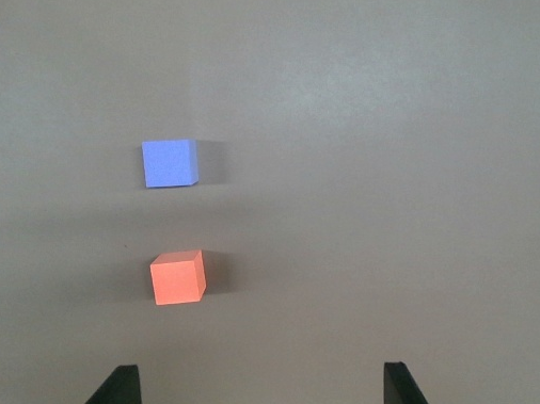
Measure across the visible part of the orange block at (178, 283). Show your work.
Actual size ≈ 7.2 cm
Endpoints: (175, 253), (180, 303)
Apparent size = √((180 - 175)² + (303 - 253)²) = 50 px
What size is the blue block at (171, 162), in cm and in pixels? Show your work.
Actual size ≈ 6.8 cm
Endpoints: (144, 164), (196, 161)
Apparent size = √((196 - 144)² + (164 - 161)²) = 52 px
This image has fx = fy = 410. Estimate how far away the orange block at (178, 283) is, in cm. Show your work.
Depth = focal length · actual size / apparent size = 410 · 7.2 / 50 = 59.0 cm
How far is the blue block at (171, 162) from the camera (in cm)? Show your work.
Depth = focal length · actual size / apparent size = 410 · 6.8 / 52 = 53.6 cm
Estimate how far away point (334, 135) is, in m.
0.609
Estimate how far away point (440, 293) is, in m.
0.666
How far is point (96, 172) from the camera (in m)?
0.603
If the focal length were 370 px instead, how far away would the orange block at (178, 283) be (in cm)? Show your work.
Depth = focal length · actual size / apparent size = 370 · 7.2 / 50 = 53.3 cm
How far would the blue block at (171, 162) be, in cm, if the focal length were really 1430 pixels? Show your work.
Depth = focal length · actual size / apparent size = 1430 · 6.8 / 52 = 187.0 cm
